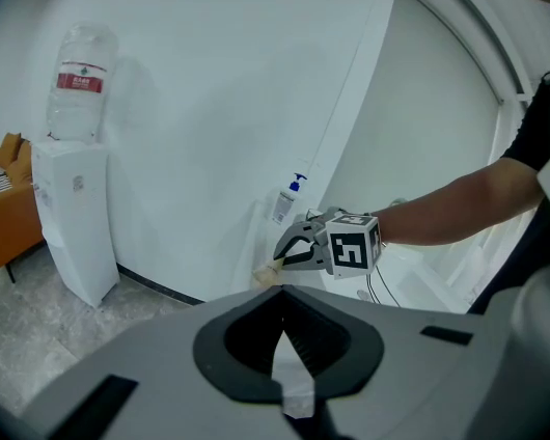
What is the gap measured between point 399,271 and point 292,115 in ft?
2.784

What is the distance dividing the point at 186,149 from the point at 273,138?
34.2cm

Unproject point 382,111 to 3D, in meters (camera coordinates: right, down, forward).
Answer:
(0.546, -0.541, 0.586)

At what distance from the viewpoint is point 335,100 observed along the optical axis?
452mm

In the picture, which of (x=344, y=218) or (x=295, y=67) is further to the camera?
(x=295, y=67)

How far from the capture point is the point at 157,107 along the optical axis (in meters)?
0.446

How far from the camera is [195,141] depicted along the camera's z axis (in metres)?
0.515

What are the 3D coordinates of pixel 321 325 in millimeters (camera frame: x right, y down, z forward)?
(22, 52, 68)

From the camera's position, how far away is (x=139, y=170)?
1.800 ft

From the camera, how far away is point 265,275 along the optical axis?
302mm

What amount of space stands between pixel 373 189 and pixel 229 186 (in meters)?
0.731

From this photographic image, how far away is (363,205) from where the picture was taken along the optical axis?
793 mm

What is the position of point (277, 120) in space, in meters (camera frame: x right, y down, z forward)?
(0.008, -0.350, 0.490)

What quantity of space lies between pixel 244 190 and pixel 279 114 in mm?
312

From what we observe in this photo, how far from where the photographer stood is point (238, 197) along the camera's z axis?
60.8 cm

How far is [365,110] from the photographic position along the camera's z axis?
589 millimetres

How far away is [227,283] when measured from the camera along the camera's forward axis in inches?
31.80

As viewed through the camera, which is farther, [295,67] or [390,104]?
[390,104]

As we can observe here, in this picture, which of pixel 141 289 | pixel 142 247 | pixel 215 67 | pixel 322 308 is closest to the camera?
pixel 322 308

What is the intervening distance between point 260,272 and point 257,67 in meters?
0.647

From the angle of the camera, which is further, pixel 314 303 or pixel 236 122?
pixel 236 122

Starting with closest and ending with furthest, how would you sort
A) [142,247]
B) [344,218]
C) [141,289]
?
[344,218] → [142,247] → [141,289]

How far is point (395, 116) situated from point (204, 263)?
4.116 feet
